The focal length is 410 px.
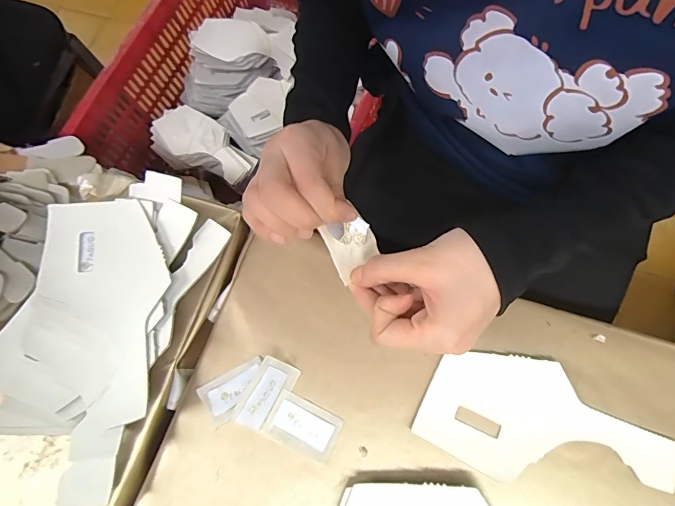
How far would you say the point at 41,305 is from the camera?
13.27 inches

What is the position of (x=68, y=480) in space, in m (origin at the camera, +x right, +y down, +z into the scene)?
(-0.182, 0.155, 0.298)

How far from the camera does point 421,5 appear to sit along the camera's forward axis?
27.8 centimetres

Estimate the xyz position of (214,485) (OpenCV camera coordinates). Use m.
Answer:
(-0.091, 0.174, 0.318)

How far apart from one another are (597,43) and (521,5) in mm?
50

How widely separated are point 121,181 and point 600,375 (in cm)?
45.0

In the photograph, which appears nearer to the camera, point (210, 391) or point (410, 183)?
point (210, 391)

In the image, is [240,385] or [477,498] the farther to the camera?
[240,385]

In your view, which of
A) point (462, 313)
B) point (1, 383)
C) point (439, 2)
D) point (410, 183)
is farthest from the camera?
point (410, 183)

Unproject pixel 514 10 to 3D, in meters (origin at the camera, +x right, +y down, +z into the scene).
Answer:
(0.106, -0.145, 0.236)

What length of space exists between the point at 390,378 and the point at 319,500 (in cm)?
10.1

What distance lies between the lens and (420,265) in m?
0.24

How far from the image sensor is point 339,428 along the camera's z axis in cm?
31.8

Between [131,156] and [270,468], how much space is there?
65.2 centimetres

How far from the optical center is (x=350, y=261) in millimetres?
279

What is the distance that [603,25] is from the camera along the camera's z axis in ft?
0.67

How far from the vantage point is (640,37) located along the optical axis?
196 millimetres

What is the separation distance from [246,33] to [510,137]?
631 millimetres

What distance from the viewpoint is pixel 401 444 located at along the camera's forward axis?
0.31 m

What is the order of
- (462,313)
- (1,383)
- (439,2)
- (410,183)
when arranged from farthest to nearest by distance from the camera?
(410,183) > (1,383) > (439,2) > (462,313)

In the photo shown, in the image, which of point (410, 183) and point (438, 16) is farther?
point (410, 183)

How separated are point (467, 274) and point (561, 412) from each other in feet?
0.51

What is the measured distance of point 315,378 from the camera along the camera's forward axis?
1.094 ft
